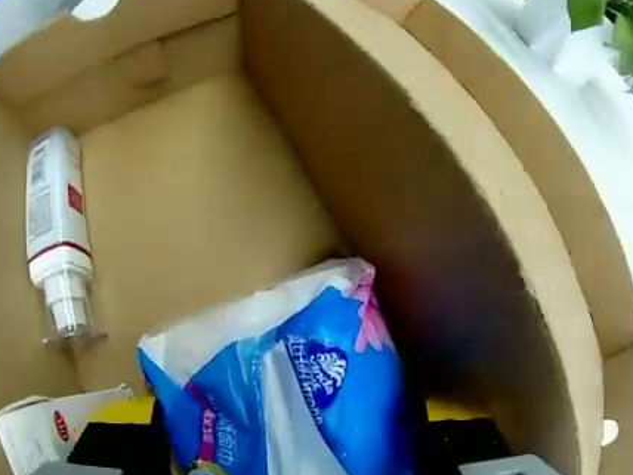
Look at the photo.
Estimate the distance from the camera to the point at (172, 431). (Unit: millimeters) 77 mm
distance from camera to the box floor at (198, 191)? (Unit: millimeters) 149 mm
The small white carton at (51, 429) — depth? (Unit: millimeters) 51 mm
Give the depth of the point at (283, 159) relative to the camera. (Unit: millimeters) 161 mm
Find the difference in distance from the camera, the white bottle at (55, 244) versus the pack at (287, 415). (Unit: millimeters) 34 mm
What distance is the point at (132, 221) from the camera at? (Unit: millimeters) 138 mm
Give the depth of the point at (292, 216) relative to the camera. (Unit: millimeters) 150 mm
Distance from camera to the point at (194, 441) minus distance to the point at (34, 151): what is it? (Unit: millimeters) -43 mm
